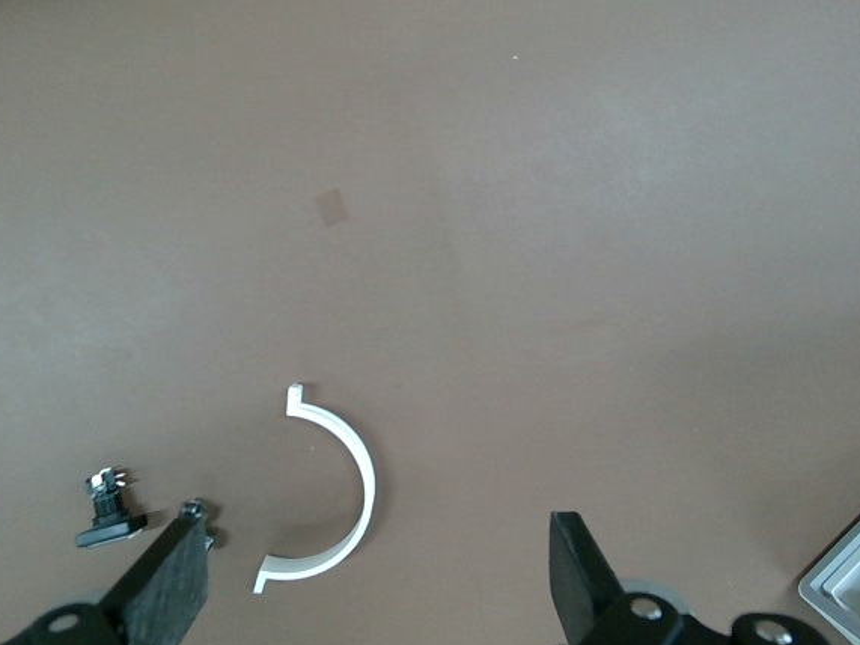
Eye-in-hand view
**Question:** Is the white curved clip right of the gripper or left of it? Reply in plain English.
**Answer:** Left!

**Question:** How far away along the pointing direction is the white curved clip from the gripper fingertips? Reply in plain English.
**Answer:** Estimated 35.2 centimetres.

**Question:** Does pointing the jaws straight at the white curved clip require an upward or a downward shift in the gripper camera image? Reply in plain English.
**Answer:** Needs to go down.

